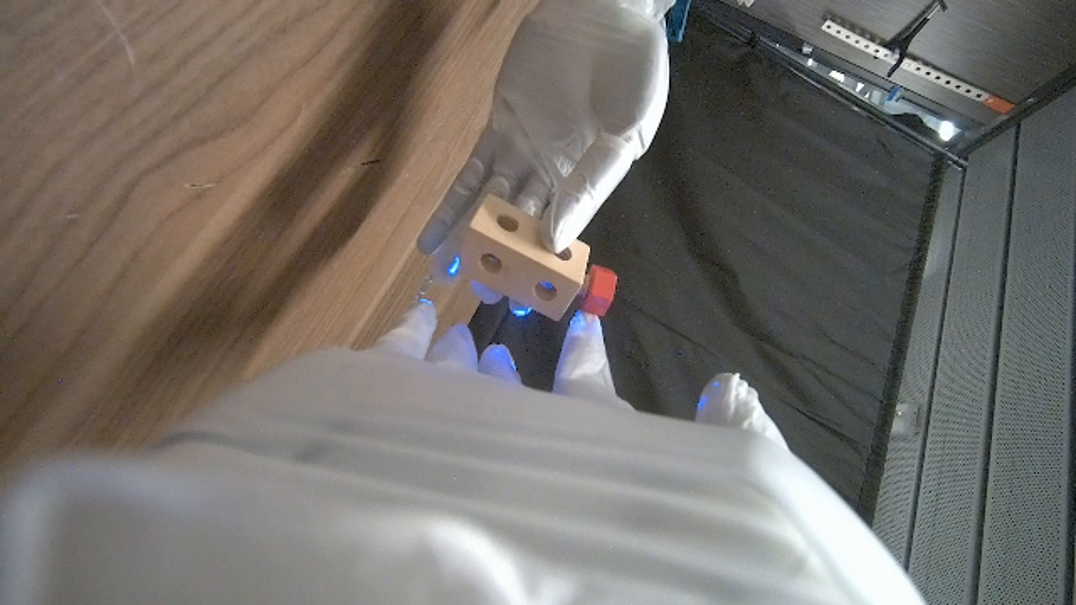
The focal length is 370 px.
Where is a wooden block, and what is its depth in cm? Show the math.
Pixel: (506, 259)
Opposite edges: (466, 229), (580, 286)
Size in pixels = √((580 − 466)² + (286 − 229)²) = 127 px
Real size ≈ 6.6 cm
Depth = focal length × real size / size in pixels = 370 × 6.6 / 127 = 19.2 cm
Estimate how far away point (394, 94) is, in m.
0.27
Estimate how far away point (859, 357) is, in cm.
77.4
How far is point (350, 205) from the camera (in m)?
0.28
